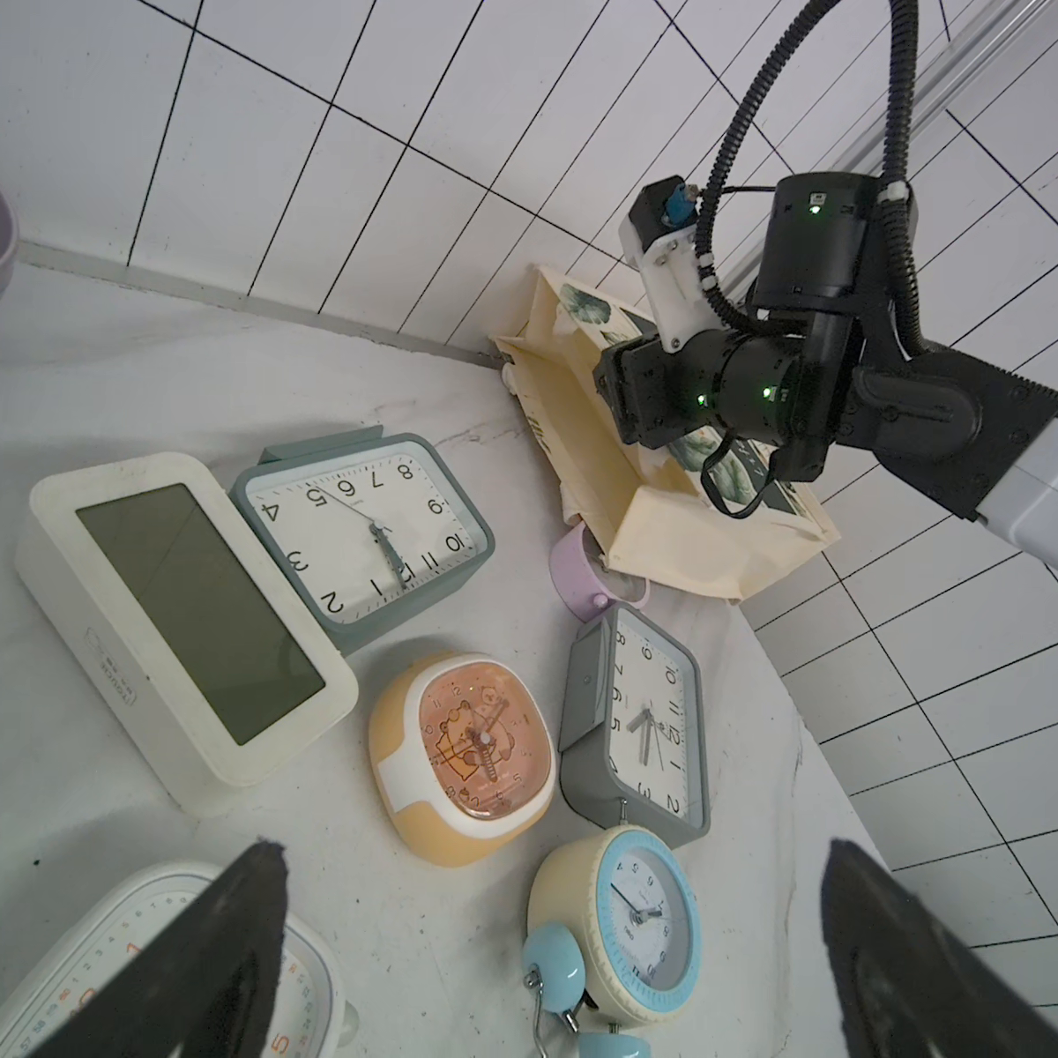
Q1. Would nudging the camera rightward bring the white square clock @ <212, 663> closer to the middle of the view?
Options: yes | no
A1. no

Q2. I want a half-size crop that excludes the white square clock @ <212, 663>. Which half do I discard, left or right?
Options: right | left
A2. left

